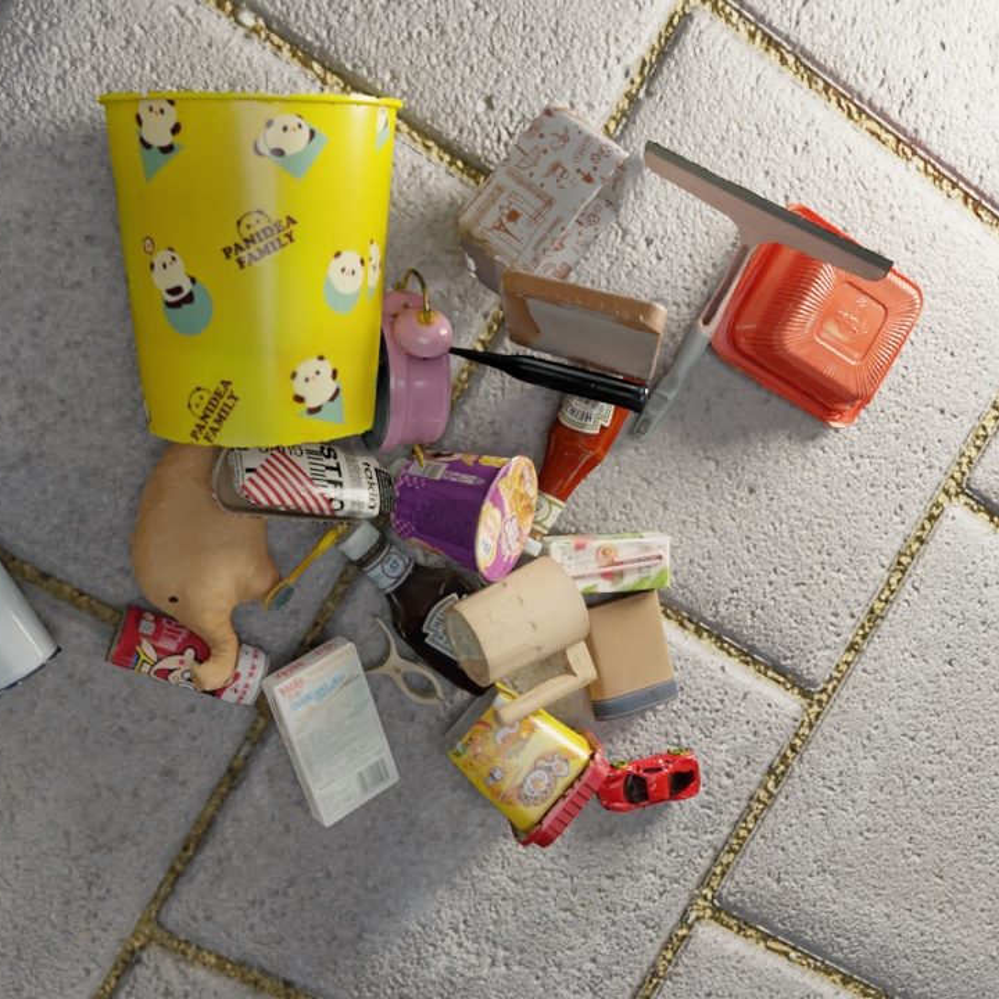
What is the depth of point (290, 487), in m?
1.02
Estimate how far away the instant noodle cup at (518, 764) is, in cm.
117.9
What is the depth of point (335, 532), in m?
1.11
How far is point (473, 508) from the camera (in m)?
1.07
